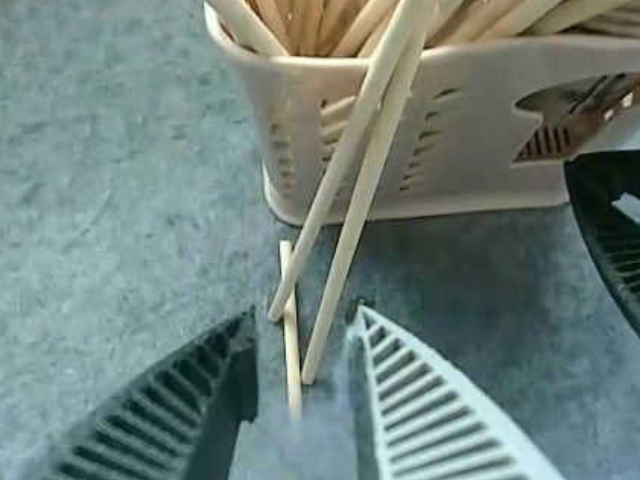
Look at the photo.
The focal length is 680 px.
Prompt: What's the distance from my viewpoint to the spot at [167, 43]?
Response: roughly 341mm

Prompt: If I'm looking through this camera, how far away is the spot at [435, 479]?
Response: roughly 90mm

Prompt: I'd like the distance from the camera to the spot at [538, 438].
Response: roughly 286mm

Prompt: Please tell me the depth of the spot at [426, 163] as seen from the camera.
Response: roughly 247mm

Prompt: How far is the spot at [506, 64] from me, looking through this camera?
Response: roughly 169mm

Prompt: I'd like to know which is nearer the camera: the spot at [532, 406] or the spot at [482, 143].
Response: the spot at [482, 143]

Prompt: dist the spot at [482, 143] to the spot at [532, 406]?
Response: roughly 122mm

